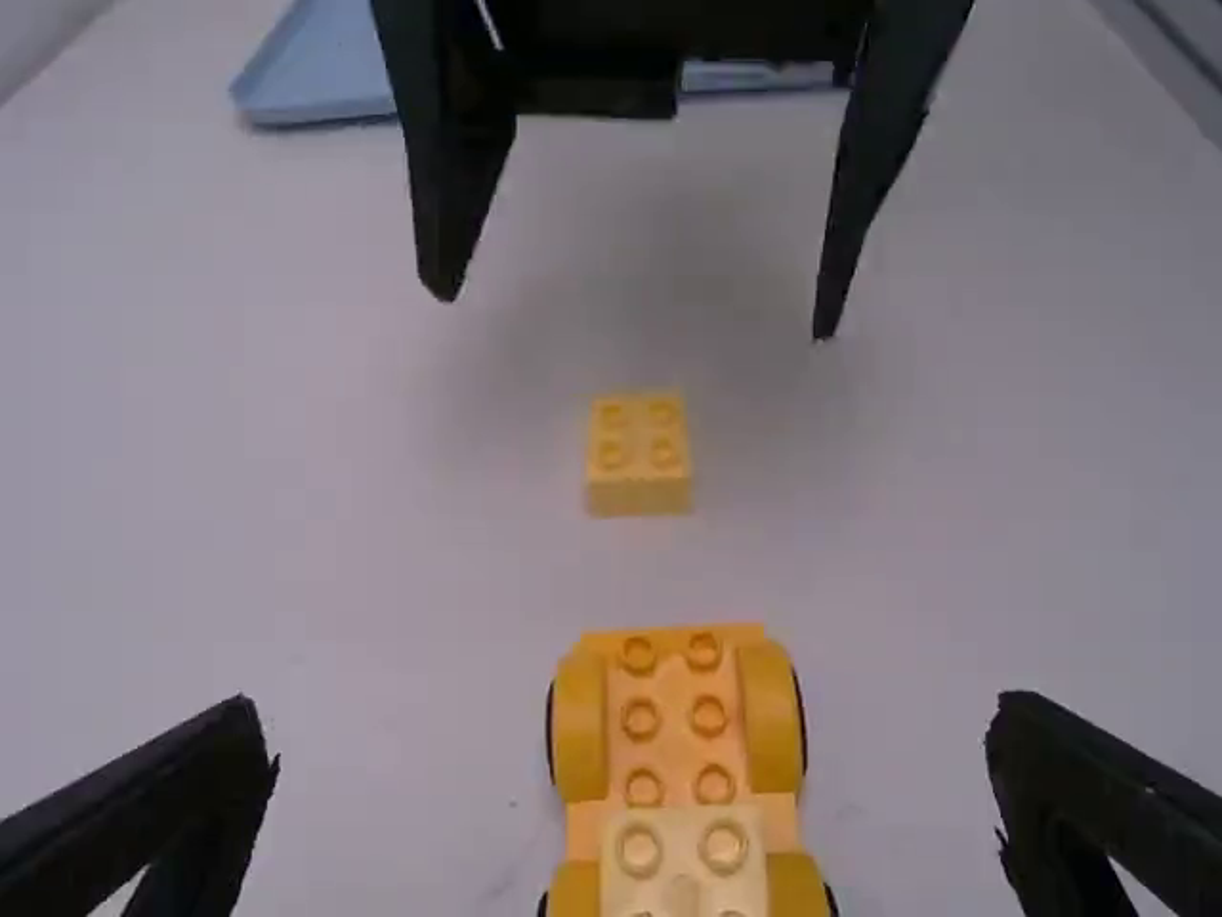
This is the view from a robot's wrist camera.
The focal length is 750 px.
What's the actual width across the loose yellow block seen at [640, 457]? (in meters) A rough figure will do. roughly 0.03 meters
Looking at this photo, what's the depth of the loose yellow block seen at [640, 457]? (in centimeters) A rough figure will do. roughly 23 centimeters
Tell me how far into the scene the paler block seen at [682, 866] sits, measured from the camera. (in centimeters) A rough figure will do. roughly 14 centimeters
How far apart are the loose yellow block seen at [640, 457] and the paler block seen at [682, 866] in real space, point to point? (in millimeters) roughly 117 millimeters
